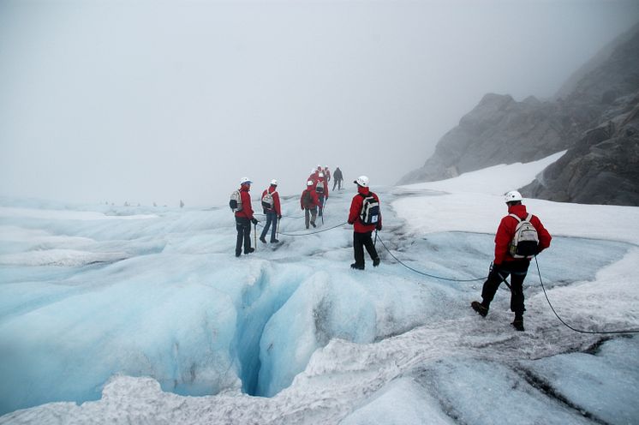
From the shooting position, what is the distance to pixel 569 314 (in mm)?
5887

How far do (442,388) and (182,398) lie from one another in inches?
155

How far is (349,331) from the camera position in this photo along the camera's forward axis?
19.1 feet

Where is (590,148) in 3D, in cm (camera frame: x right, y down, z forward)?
(1914, -451, 2047)

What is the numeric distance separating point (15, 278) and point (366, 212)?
9045mm

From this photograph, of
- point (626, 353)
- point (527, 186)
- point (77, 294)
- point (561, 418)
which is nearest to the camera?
point (561, 418)

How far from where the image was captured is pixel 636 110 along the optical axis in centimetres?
1956

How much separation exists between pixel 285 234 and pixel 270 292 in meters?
5.54

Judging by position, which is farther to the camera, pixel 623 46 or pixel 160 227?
pixel 623 46

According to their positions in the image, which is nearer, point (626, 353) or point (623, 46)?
point (626, 353)

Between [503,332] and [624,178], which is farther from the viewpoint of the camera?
[624,178]

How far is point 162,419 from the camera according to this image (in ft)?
13.7

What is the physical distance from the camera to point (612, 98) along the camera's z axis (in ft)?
133

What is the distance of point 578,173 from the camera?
757 inches

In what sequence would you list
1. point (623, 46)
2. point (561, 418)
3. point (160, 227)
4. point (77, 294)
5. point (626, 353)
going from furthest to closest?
point (623, 46) → point (160, 227) → point (77, 294) → point (626, 353) → point (561, 418)

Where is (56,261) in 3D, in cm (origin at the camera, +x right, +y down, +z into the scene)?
(-929, 174, 1023)

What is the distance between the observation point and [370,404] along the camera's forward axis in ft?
11.9

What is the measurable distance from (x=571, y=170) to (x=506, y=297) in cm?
1948

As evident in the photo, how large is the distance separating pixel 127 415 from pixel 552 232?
1360 cm

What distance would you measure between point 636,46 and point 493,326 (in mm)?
70051

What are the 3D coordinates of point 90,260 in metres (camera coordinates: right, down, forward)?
(-8.34, 1.73, 10.55)

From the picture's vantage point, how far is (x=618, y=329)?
520cm

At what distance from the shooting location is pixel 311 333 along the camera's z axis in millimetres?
5723
